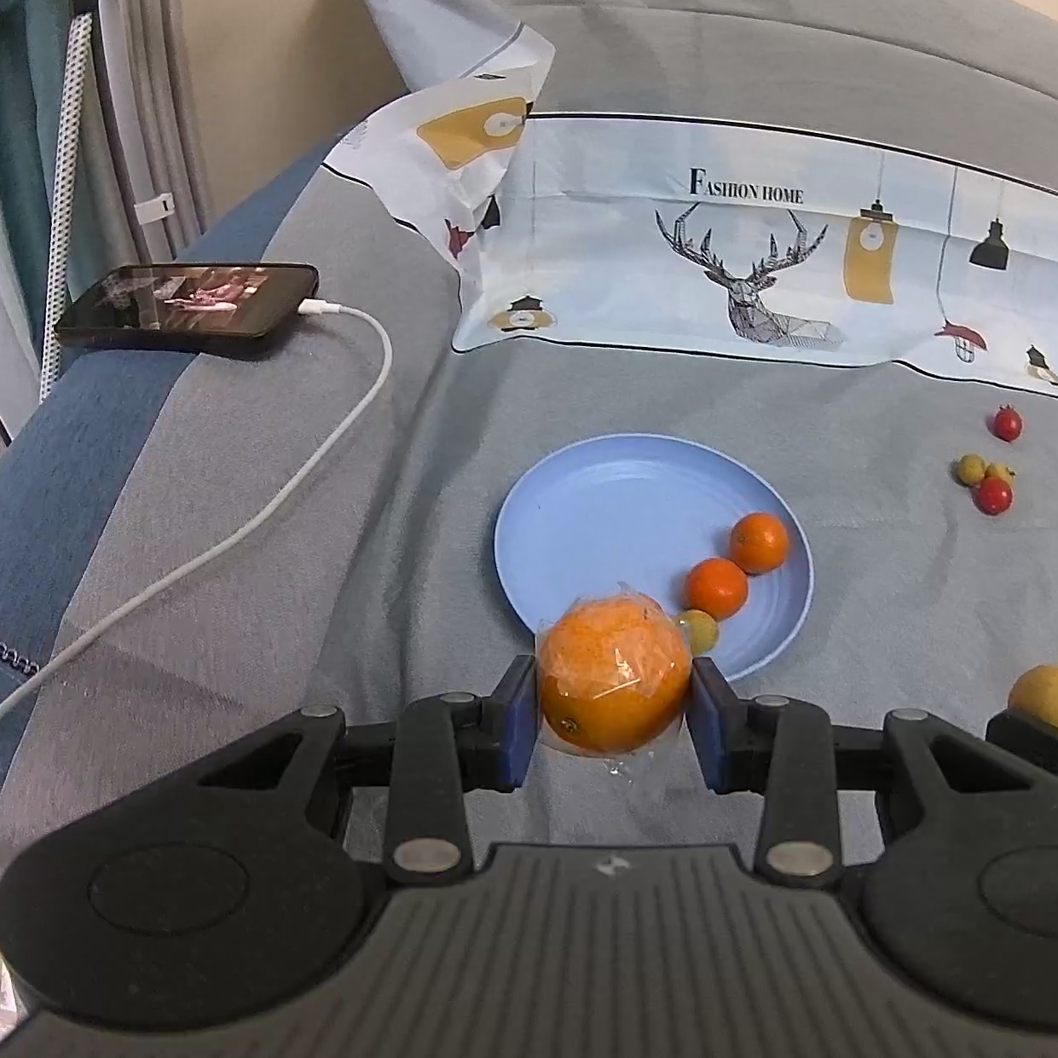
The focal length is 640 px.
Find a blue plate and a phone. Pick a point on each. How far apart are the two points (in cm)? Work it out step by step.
Blue plate: at (608, 513), depth ≈ 41.8 cm
Phone: at (210, 309), depth ≈ 26.6 cm
Offset in the image plane ≈ 23.0 cm
Depth offset = 41.8 - 26.6 = 15.2 cm
Total distance = sqrt(offset in the image plane^2 + depth offset^2) = sqrt(23.0^2 + 15.2^2) = 27.6 cm
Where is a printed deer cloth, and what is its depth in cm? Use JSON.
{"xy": [656, 232], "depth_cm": 63.1}
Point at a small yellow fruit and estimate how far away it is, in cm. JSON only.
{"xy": [1053, 694], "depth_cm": 13.8}
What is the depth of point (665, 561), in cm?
39.9
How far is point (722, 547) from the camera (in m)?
0.409
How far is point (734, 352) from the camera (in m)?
0.574
